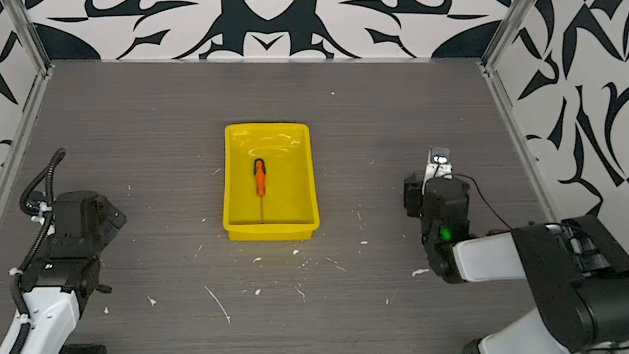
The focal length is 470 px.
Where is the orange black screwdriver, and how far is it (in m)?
(259, 167), 1.001 m
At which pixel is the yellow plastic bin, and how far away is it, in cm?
(289, 213), 96.7 cm
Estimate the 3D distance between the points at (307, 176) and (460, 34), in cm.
60.8
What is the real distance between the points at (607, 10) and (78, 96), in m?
1.17
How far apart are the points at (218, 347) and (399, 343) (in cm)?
30.9
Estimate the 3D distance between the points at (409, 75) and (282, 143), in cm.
43.8
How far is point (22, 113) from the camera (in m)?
1.20
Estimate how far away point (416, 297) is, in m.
0.86
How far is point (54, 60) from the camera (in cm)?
128.6
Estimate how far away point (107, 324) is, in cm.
84.2
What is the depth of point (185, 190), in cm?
99.7
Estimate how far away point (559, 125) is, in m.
1.01
